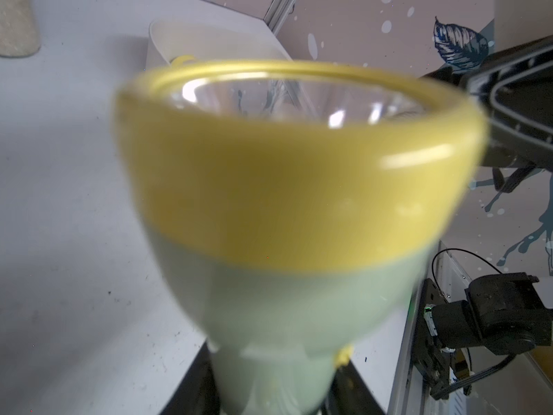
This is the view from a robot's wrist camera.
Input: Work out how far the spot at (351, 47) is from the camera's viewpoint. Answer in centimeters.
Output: 61.7 centimeters
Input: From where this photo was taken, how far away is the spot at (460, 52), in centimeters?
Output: 50.3 centimeters
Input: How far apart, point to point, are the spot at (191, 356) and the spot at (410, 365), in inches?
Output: 12.6 inches
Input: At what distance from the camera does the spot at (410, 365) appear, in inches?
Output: 13.6 inches
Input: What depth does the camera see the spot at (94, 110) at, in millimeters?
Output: 235 millimeters
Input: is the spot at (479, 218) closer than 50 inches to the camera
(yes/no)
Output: yes
